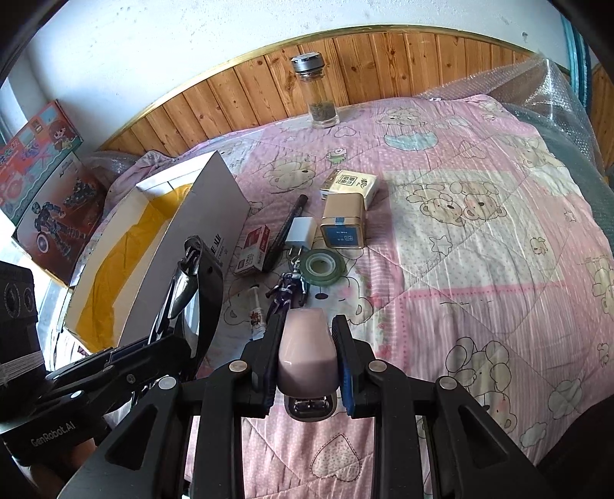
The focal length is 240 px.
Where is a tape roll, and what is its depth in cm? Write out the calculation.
Location: (322, 267)
Opposite edges: (299, 267), (345, 267)
Size in pixels = 345 - 299 = 46 px
Actual size ≈ 5.2 cm
Depth = focal length * actual size / size in pixels = 240 * 5.2 / 46 = 27.1 cm
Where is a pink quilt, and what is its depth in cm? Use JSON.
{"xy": [482, 278], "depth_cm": 21.0}
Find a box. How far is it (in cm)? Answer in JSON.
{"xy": [256, 241], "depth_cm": 30.3}
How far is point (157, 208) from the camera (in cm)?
41.1
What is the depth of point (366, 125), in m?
0.451
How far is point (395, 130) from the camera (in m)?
0.414
